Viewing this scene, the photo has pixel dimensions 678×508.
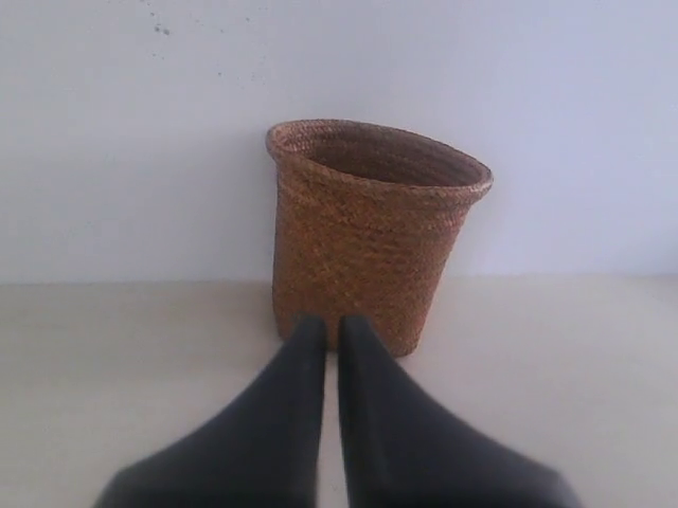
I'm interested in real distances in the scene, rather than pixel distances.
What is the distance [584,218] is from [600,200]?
0.038 metres

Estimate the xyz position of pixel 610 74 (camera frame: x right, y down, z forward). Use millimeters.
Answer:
(396, -225, 761)

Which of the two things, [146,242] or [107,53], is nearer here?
[107,53]

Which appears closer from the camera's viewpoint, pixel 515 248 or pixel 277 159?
pixel 277 159

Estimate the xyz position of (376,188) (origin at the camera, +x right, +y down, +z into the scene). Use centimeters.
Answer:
(3.7, -3.9, 48.7)

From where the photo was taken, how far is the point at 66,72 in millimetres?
562

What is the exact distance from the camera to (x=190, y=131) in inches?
24.71

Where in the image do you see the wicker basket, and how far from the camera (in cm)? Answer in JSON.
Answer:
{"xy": [370, 233], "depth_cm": 52.4}

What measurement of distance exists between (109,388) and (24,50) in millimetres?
356

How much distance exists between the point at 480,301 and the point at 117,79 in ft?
1.907

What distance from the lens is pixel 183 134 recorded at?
0.627 m

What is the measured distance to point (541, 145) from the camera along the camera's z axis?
0.785 m

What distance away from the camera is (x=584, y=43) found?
725mm

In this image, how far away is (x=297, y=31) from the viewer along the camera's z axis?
24.15 inches

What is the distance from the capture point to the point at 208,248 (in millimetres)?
699

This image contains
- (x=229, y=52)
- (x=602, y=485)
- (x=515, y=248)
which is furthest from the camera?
(x=515, y=248)

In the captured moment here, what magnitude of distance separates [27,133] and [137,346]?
262 mm

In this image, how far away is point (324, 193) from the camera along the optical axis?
1.685ft
